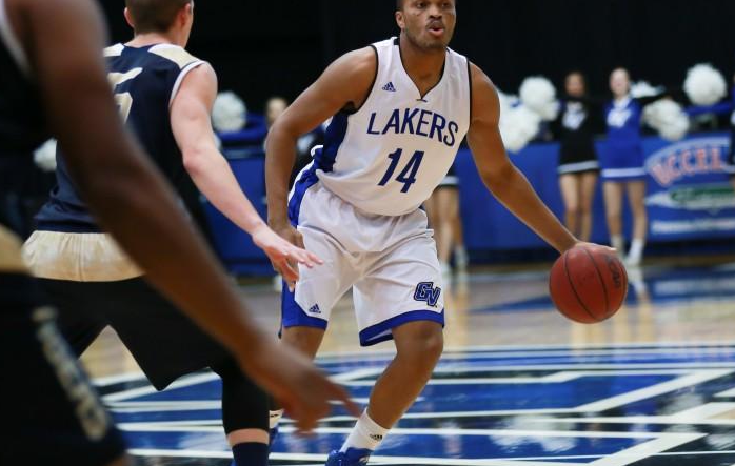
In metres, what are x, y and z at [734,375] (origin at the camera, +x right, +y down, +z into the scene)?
(1.81, 0.70, 14.60)

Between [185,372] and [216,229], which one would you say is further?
[216,229]

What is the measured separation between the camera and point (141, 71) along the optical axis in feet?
27.0

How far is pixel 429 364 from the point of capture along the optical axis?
32.4 feet

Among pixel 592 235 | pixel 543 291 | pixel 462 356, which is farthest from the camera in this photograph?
pixel 592 235

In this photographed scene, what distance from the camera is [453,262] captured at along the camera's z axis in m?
32.3

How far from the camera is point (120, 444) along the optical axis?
13.5ft

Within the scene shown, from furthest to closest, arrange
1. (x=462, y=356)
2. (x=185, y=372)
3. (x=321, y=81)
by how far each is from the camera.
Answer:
(x=462, y=356)
(x=321, y=81)
(x=185, y=372)

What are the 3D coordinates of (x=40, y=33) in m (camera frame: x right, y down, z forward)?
(-0.43, -0.26, 3.88)

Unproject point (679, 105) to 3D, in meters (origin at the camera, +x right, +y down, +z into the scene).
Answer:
(3.36, -1.37, 31.89)

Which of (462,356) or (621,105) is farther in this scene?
(621,105)

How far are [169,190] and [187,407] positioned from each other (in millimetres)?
11006

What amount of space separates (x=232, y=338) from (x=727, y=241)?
87.7 ft

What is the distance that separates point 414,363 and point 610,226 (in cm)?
2004

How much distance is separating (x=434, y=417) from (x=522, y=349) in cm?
461

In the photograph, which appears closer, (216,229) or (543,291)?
(543,291)

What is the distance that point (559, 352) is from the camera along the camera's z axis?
17.4m

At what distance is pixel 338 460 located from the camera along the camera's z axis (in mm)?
9880

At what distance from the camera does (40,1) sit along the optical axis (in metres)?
3.90

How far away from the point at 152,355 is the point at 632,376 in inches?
283

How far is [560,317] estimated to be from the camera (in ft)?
69.0

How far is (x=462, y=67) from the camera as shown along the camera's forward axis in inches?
411

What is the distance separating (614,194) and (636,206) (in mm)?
374
